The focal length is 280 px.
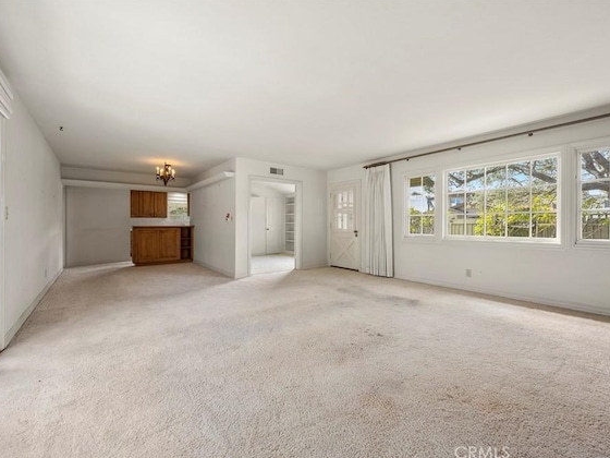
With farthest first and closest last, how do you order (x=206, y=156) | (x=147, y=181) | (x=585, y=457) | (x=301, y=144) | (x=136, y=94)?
(x=147, y=181) > (x=206, y=156) > (x=301, y=144) > (x=136, y=94) > (x=585, y=457)

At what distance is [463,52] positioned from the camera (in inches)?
89.9

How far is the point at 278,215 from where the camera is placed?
10.7m

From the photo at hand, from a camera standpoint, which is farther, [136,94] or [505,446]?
[136,94]

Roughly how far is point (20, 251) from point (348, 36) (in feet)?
13.3

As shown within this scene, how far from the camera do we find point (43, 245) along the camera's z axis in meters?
4.42

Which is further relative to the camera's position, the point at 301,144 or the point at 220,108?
the point at 301,144

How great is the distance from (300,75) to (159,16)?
120 centimetres

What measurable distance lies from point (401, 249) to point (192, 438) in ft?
16.3

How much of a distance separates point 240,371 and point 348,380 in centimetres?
82

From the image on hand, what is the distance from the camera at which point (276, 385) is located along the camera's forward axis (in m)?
1.94

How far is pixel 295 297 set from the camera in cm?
426

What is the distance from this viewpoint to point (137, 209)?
8.10 metres

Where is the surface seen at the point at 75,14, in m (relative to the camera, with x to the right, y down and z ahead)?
(-1.53, -1.43, 1.88)

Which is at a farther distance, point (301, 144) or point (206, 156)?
point (206, 156)

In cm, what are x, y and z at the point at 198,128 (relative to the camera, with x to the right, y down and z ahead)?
(-157, -149, 414)

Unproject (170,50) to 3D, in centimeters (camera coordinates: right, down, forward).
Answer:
(-109, -144, 227)

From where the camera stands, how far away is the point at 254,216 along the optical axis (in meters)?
10.0

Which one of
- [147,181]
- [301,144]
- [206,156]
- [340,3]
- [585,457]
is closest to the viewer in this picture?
[585,457]

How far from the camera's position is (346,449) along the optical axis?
1383 millimetres

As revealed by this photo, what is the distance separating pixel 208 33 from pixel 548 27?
246 cm

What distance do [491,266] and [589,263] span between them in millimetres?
1108

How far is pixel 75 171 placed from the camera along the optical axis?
23.1 ft
